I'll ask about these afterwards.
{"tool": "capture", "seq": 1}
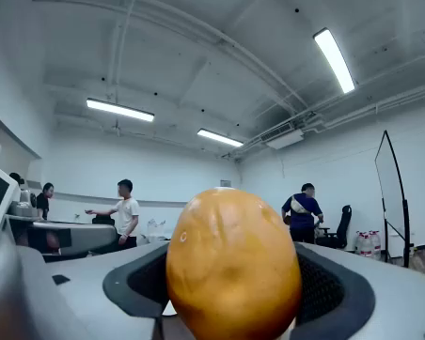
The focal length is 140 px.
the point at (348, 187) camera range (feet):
8.2
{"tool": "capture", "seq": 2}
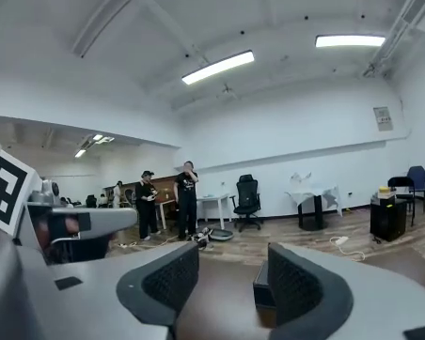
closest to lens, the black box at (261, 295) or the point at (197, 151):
black box at (261, 295)
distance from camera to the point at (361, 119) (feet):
7.4
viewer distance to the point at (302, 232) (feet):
7.2
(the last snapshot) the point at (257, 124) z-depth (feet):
11.5
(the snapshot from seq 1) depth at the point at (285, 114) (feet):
11.8
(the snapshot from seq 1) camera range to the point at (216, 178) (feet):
17.3
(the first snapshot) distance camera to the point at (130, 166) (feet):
12.7
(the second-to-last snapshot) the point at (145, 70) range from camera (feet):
7.9
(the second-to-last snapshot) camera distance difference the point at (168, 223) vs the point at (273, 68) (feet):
5.4
